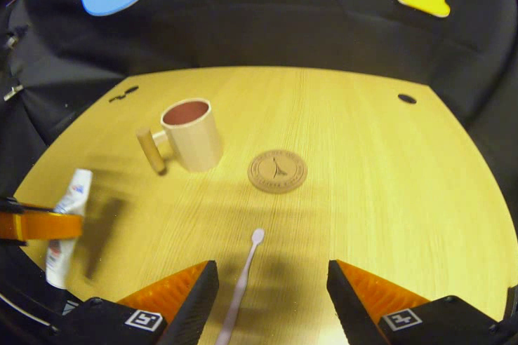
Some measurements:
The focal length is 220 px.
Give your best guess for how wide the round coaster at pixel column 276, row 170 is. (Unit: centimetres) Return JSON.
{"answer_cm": 9.0}
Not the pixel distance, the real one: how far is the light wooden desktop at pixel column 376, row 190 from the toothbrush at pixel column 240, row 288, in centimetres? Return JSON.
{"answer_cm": 23.8}
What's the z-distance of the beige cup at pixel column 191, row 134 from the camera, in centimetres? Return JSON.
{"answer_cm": 29.7}
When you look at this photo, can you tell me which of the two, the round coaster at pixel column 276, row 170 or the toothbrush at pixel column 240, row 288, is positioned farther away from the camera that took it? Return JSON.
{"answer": "round coaster"}
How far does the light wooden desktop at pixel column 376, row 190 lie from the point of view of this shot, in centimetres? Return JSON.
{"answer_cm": 30.0}
